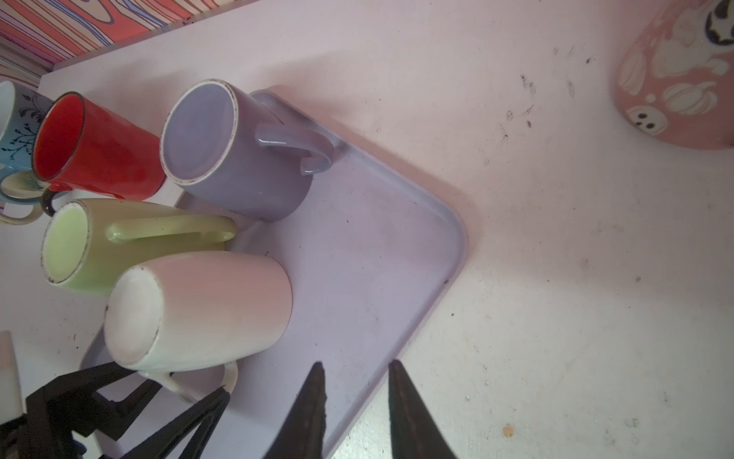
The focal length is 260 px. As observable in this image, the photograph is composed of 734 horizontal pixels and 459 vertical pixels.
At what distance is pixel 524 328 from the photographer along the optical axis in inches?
6.58

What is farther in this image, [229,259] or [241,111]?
[229,259]

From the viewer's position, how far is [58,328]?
34.5cm

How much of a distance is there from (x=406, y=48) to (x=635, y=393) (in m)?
0.28

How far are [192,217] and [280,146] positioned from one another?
92 mm

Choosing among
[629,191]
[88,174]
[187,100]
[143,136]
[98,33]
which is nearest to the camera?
[629,191]

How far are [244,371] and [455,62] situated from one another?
0.31 m

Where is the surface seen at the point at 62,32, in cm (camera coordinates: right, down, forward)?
(-50.4, -32.2, 44.7)

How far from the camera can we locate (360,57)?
0.25m

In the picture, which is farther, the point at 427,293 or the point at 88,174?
the point at 88,174

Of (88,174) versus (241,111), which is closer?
(241,111)

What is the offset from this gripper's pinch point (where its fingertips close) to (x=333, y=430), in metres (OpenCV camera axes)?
(-0.013, 0.093, 0.101)

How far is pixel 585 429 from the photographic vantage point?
149 mm

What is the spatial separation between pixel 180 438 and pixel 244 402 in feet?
0.23

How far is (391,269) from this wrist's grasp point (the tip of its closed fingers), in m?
0.11

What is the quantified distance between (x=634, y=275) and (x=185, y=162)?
0.968 feet

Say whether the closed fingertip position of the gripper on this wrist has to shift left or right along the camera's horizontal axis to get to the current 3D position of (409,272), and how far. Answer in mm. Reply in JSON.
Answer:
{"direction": "right", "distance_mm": 44}

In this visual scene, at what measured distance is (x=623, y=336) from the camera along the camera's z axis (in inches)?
5.91

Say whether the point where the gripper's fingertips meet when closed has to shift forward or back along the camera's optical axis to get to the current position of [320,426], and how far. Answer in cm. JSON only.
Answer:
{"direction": "back", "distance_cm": 2.0}

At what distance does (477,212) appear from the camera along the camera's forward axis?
18.8 centimetres

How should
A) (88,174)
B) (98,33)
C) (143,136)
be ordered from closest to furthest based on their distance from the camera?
(88,174) < (143,136) < (98,33)

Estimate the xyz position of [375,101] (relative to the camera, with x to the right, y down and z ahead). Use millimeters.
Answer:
(21, -108, 234)

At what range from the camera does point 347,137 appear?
0.781ft

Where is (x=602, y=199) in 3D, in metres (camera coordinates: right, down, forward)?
(0.161, -0.018, 0.164)

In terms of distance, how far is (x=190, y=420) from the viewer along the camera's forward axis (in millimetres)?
164

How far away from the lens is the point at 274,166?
193 millimetres

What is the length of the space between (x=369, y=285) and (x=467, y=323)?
7.4cm
